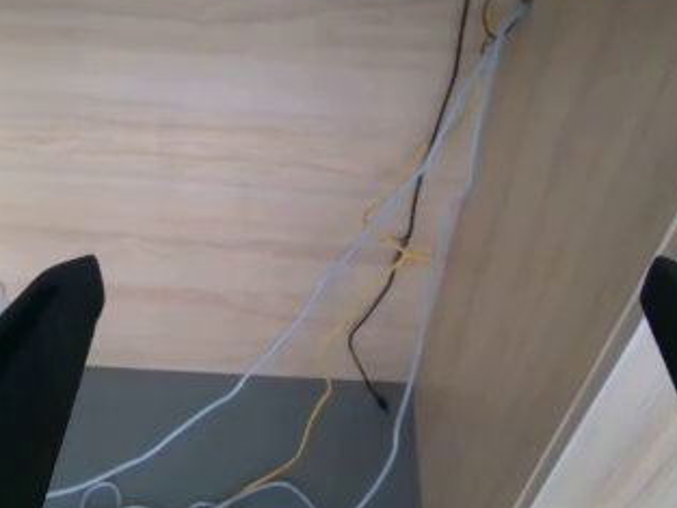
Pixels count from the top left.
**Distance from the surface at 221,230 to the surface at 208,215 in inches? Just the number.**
1.2

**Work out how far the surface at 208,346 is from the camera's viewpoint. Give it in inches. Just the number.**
47.9

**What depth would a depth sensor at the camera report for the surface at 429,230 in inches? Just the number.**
40.6

